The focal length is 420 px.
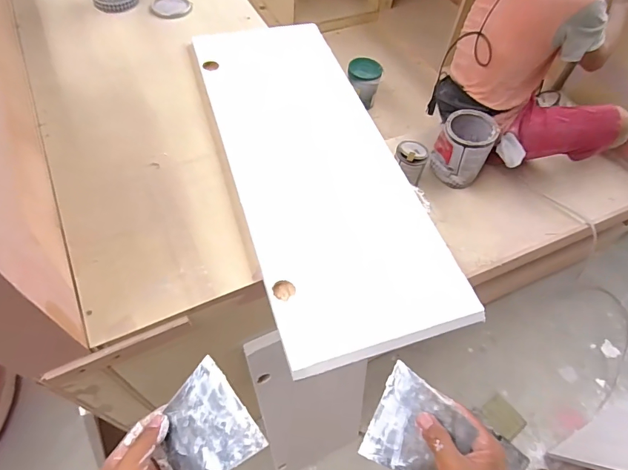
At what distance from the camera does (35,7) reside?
95.1 centimetres

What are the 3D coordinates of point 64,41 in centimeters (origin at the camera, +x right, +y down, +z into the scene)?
(-53.7, -41.6, 89.5)

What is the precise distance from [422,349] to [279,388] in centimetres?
49.8

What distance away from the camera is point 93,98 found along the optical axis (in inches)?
31.76

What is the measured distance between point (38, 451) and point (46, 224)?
42.45 inches

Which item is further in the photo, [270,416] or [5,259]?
[270,416]

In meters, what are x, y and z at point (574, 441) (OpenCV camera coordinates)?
(0.892, 0.708, 1.425)

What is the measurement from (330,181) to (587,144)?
95.0 centimetres

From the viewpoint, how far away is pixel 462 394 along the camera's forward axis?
1.55 metres

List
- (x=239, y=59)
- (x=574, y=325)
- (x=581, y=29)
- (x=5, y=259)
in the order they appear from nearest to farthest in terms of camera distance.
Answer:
(x=5, y=259) < (x=239, y=59) < (x=581, y=29) < (x=574, y=325)

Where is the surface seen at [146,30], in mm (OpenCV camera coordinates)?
(-385, -470, 953)

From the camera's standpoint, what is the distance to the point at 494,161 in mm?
1419

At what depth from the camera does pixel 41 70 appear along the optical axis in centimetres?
83.2

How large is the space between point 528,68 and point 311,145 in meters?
0.81

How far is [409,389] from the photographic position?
0.45 m

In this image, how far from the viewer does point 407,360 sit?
1418mm

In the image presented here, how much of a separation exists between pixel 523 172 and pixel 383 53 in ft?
4.14

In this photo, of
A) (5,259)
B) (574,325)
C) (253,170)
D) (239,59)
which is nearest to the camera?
(5,259)

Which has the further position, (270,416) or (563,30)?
(270,416)

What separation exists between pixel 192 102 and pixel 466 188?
953 mm

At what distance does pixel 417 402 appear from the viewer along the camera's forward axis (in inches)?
17.29

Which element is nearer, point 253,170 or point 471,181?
point 253,170

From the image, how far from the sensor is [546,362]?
1.58 meters
